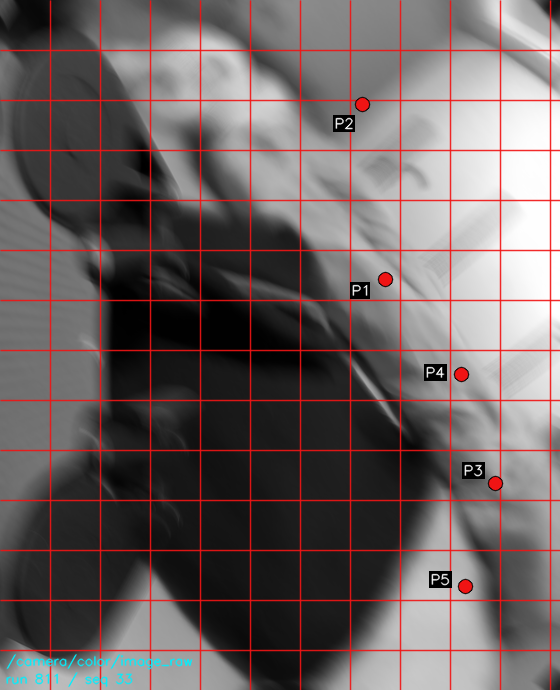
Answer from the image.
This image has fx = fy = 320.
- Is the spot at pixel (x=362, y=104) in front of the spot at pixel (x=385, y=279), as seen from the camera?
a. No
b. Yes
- a.
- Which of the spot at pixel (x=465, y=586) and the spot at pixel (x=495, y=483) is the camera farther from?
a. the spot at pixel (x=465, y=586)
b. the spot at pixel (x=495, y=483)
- b.
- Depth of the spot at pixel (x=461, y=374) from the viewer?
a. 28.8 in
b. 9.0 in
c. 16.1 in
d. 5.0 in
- c.
